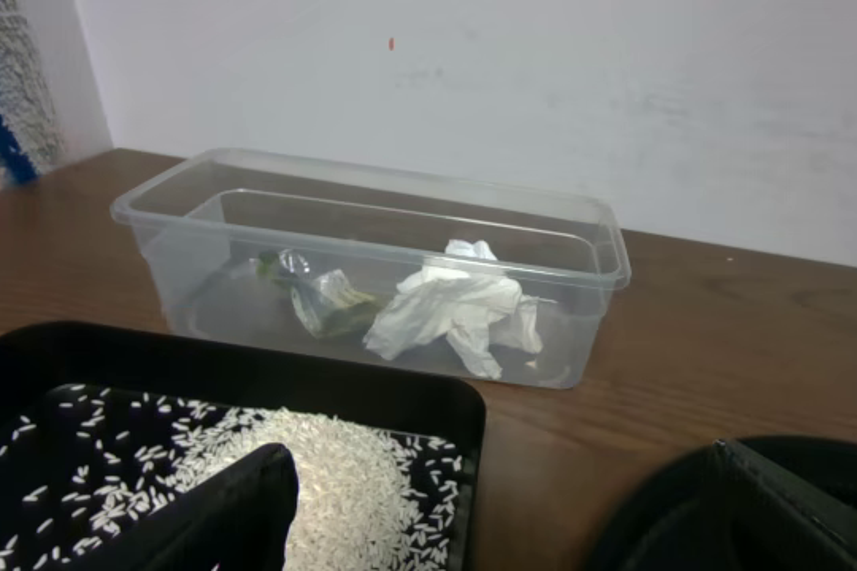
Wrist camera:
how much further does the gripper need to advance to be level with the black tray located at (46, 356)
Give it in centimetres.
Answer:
17.9 centimetres along the approach axis.
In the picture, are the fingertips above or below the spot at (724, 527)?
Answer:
In the picture, the fingertips are above the spot at (724, 527).
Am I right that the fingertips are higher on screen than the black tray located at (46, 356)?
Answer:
No.
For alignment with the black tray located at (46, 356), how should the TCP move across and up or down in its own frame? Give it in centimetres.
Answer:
Move 26.5 centimetres left and 9.6 centimetres down.
